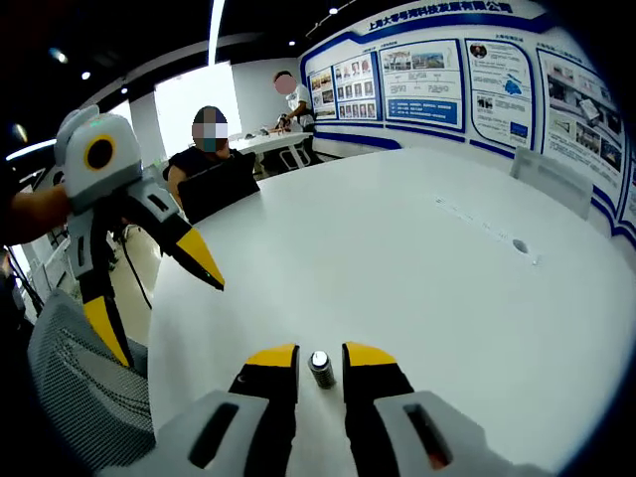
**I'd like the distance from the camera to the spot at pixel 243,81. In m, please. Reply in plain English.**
3.19 m, roughly.

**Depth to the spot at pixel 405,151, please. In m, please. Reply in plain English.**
Estimated at 0.86 m.

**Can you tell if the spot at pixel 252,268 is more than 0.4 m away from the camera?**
no

